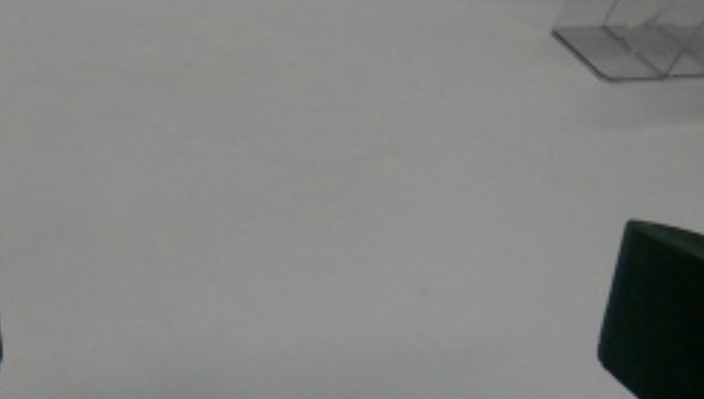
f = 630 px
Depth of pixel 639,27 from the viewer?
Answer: The estimated depth of pixel 639,27 from the camera is 38.1cm.
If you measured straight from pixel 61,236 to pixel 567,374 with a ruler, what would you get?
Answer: Pixel 61,236 and pixel 567,374 are 18.3cm apart.
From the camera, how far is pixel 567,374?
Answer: Along the camera's viewing axis, pixel 567,374 is 22.4cm out.
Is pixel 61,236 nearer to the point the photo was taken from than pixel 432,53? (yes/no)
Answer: Yes.
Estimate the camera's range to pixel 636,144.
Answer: The distance between the camera and pixel 636,144 comes out to 34.3cm.
